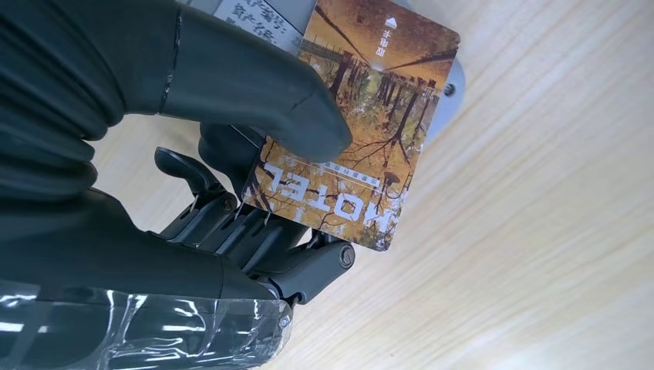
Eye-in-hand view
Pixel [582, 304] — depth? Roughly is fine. 8in
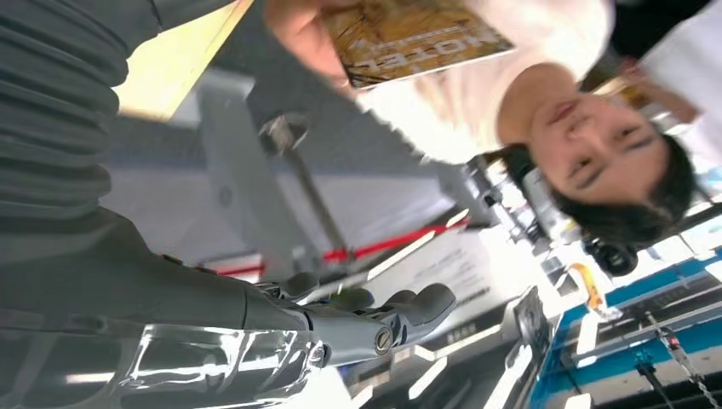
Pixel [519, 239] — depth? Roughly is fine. 78in
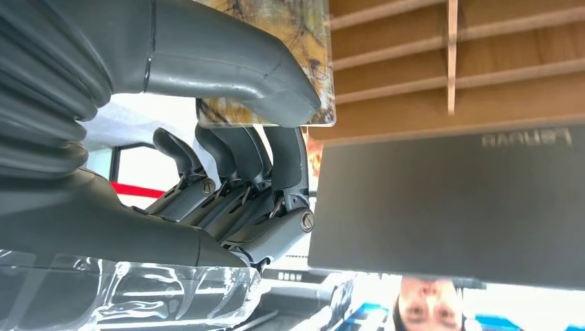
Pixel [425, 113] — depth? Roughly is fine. 7in
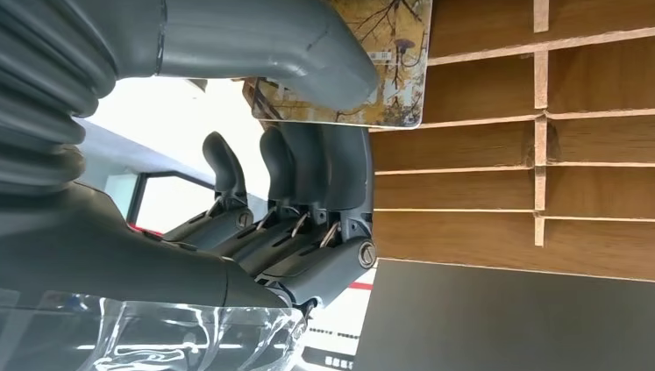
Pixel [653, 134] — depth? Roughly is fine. 5in
